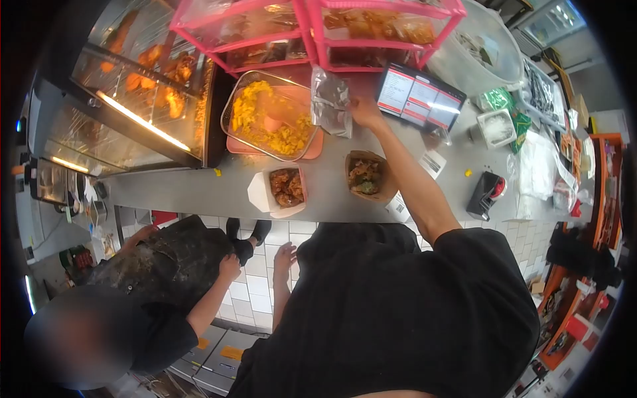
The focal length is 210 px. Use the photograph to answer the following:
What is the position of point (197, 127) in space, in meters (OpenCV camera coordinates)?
(-0.351, -0.187, 0.465)

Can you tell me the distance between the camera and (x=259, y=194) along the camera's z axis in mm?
486

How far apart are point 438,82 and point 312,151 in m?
0.416

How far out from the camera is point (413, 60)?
439 mm

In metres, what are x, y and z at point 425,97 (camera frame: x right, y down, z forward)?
(0.286, -0.273, 0.473)

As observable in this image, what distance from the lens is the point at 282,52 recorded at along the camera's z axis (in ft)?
1.738

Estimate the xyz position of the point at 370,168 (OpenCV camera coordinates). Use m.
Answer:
(0.130, -0.073, 0.553)

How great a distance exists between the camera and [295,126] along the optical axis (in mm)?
559

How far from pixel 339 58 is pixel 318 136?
0.253 meters

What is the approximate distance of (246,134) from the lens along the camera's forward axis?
0.564m

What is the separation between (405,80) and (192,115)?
604mm

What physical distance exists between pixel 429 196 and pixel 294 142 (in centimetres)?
39.0

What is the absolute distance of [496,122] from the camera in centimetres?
44.4

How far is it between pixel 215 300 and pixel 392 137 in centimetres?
77.6

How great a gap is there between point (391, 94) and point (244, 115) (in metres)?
0.432

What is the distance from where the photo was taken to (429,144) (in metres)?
0.543

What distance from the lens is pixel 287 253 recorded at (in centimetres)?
64.6

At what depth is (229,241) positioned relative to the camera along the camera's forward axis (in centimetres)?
87.1
